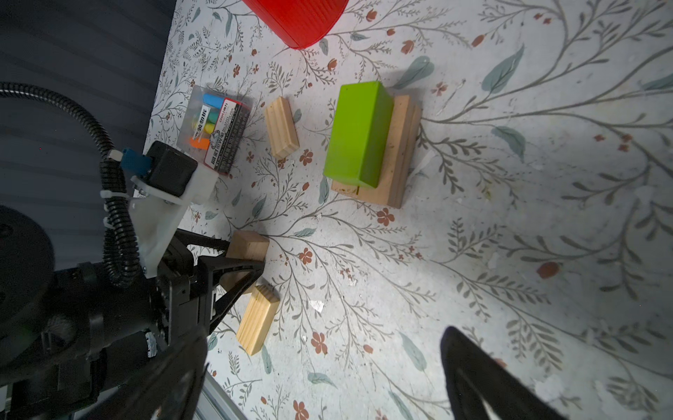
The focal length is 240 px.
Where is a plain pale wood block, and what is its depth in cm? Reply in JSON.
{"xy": [249, 244], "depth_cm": 24.1}
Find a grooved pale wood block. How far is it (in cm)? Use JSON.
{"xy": [258, 319], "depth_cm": 24.1}
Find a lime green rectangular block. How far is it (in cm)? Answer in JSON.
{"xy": [358, 134], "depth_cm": 15.1}
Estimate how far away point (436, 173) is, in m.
0.177
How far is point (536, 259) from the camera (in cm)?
14.0
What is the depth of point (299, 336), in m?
0.228
